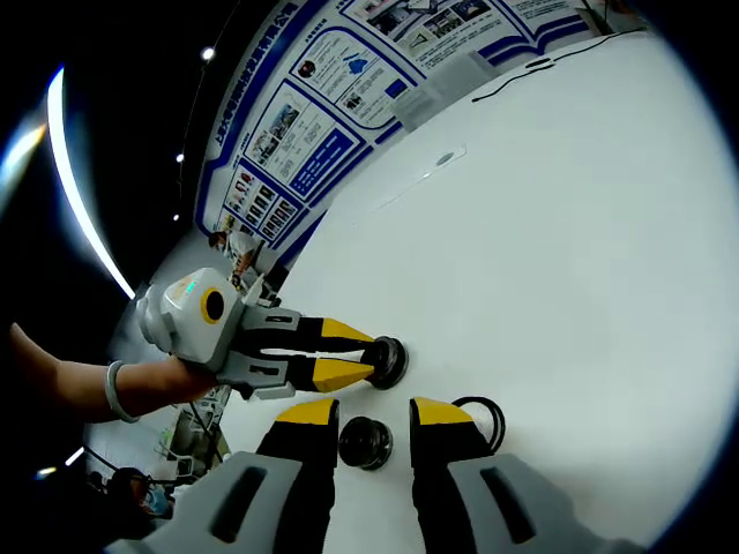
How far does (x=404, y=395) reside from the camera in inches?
6.85

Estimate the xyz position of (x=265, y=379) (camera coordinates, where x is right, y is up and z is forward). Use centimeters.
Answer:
(-8.3, -7.1, 16.4)

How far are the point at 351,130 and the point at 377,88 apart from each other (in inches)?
19.61

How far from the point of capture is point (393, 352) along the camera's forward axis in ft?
0.62

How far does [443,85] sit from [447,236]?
2.775 feet

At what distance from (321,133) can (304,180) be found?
0.65m

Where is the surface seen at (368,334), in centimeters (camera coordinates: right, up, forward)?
(-0.6, -5.2, 26.2)

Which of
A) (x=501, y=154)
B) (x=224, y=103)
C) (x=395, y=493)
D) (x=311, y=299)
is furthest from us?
(x=224, y=103)

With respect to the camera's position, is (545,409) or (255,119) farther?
(255,119)

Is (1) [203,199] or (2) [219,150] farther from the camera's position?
(1) [203,199]

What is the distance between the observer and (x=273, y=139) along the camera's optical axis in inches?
83.01

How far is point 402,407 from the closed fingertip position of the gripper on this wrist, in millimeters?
54

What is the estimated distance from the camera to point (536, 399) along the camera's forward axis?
10.0 centimetres

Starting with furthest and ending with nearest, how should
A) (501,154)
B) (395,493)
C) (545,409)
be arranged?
(501,154), (395,493), (545,409)

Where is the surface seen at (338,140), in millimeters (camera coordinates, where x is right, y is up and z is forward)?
(-337, 1396, 2031)

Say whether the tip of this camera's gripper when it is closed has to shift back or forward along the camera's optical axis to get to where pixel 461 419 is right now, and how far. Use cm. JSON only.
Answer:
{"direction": "back", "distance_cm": 4.8}

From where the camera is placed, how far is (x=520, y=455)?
0.09m

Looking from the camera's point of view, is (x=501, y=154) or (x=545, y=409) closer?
(x=545, y=409)

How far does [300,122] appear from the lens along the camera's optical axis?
1916 mm

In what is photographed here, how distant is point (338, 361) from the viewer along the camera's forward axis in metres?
0.18

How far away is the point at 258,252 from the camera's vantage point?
2.27 meters

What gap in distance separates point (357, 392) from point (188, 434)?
3811 mm

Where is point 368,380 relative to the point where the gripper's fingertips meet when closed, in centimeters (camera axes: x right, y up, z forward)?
(-0.8, -1.5, 6.3)

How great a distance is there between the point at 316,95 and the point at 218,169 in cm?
183.1

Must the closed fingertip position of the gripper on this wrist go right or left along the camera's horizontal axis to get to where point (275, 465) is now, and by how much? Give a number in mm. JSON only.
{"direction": "left", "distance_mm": 31}

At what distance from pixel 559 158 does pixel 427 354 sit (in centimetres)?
24.1

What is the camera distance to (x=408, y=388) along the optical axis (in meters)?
0.17
